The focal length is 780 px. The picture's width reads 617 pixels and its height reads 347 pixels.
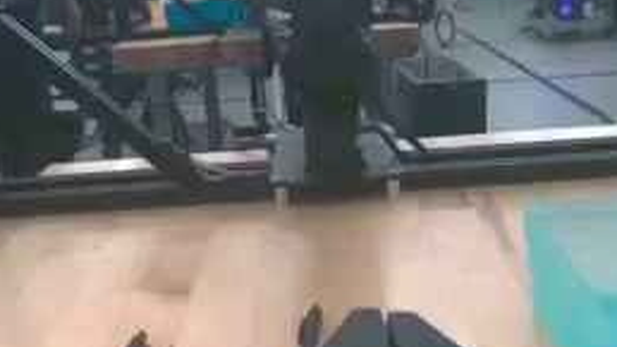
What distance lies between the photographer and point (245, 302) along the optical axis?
547 mm

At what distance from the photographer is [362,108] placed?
776mm

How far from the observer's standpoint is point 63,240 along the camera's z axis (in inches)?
27.62

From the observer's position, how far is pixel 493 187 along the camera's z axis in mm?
754

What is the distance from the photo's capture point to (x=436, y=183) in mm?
760

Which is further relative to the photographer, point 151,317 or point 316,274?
point 316,274

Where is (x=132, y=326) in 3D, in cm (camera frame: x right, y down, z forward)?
(-12.0, 10.5, 52.2)

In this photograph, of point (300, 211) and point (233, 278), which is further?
point (300, 211)

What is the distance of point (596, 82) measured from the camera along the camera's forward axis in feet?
12.66

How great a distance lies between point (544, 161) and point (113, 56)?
140.9 centimetres

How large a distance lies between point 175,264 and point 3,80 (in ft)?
1.00

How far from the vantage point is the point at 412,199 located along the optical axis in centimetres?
73.5

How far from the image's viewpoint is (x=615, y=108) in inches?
134.19

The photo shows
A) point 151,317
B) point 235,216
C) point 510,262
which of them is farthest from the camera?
point 235,216

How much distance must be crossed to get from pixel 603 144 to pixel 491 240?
25.1 cm

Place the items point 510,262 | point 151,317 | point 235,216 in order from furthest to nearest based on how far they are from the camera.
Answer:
point 235,216
point 510,262
point 151,317

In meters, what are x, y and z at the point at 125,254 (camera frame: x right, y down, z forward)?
(-0.155, 0.069, 0.651)

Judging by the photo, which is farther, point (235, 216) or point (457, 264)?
point (235, 216)

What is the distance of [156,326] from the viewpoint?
519 millimetres

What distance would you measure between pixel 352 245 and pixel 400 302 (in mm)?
115

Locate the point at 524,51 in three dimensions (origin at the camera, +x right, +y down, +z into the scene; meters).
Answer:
(1.203, -0.671, 4.390)

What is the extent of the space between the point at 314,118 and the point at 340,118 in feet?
0.08

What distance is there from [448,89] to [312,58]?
194.4 cm
